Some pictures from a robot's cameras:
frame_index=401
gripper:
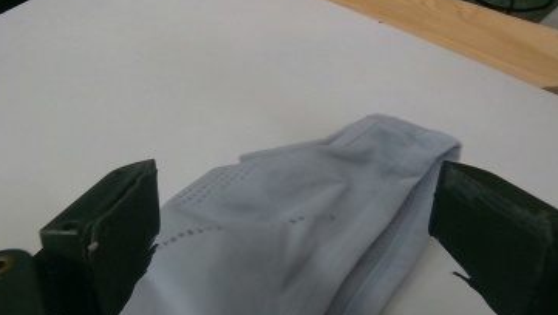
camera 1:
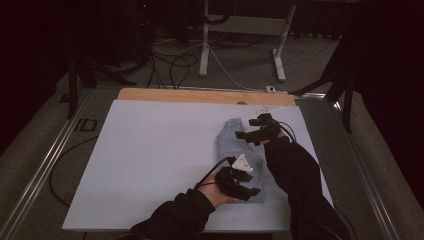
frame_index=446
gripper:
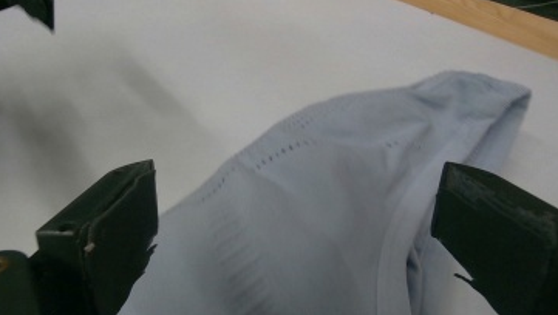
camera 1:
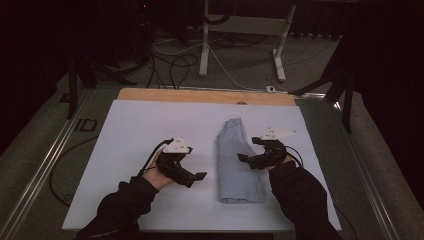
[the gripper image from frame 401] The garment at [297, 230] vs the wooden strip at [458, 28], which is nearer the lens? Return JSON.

{"answer": "garment"}

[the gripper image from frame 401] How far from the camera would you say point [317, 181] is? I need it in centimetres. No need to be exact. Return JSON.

{"answer_cm": 18}

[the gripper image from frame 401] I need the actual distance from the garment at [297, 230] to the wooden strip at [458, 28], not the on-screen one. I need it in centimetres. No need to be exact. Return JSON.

{"answer_cm": 27}

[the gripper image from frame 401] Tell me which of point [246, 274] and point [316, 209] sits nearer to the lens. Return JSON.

{"answer": "point [246, 274]"}

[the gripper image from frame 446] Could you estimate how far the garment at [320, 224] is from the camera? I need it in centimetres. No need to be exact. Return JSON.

{"answer_cm": 15}

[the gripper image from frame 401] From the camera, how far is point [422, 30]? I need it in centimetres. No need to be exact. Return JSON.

{"answer_cm": 33}

